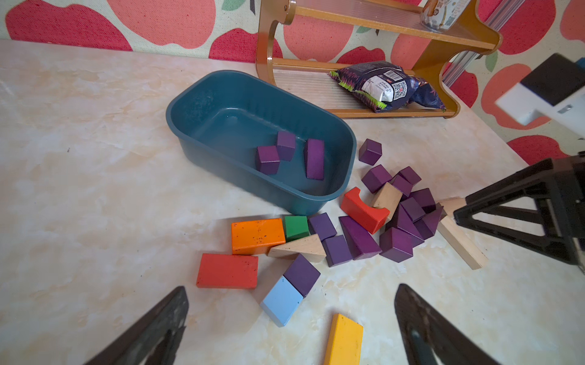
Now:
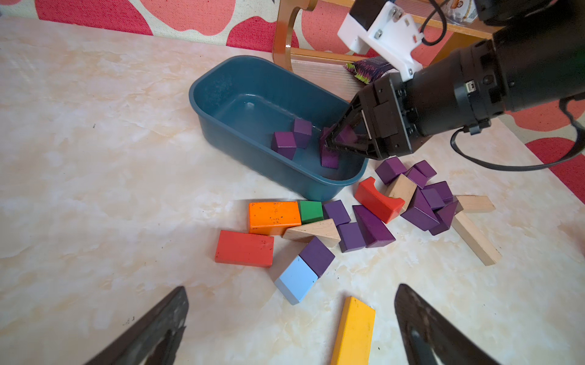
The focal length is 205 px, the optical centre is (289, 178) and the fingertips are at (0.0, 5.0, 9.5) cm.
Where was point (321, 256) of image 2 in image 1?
[306, 274]
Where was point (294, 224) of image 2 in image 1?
[278, 242]
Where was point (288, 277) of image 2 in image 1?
[273, 299]
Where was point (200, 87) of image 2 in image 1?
[178, 106]
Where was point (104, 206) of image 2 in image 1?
[78, 235]
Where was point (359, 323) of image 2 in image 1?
[347, 342]
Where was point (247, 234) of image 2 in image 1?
[230, 256]
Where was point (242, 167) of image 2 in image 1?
[225, 184]
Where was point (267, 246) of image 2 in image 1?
[250, 267]
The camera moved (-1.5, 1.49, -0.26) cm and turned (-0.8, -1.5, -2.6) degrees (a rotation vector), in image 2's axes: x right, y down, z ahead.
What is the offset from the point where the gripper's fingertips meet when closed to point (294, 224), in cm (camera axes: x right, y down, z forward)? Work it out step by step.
Match in image 1: (278, 242)
Lens distortion: small
Without the rotation = (278, 242) rotated by (0.8, 1.5, 2.6) degrees = (281, 238)
Shift in y = 238 - 224 = 14 px
Pixels from centre = 238 - 178 = 60 px
Depth = (focal length * move down - pixels from centre * move ahead) / shift = (205 * 1.49 - 60 * (-0.26)) / 14 = (305.45 - (-15.6)) / 14 = 321.05 / 14 = 22.9 cm
Right of the camera: about 0.6 cm
Down from the camera: about 4.8 cm
Offset = (right, down, depth) - fingertips = (0.6, 4.8, 22.9) - (0.0, 5.0, 9.5) = (0.6, -0.2, 13.4) cm
Between the fingers? no
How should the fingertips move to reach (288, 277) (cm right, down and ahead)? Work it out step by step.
Match in image 1: (273, 299)
Lens distortion: small
Without the rotation = (273, 299) rotated by (0.8, 1.5, 2.6) degrees = (273, 294)
Shift in y = 294 - 277 = 17 px
Pixels from centre = 294 - 178 = 116 px
Depth = (focal length * move down - pixels from centre * move ahead) / shift = (205 * 1.49 - 116 * (-0.26)) / 17 = (305.45 - (-30.16)) / 17 = 335.61 / 17 = 19.7 cm
Right of the camera: about 0.0 cm
Down from the camera: about 8.9 cm
Offset = (right, down, depth) - fingertips = (0.0, 8.9, 19.7) - (0.0, 5.0, 9.5) = (0.0, 3.9, 10.2) cm
Between the fingers? no
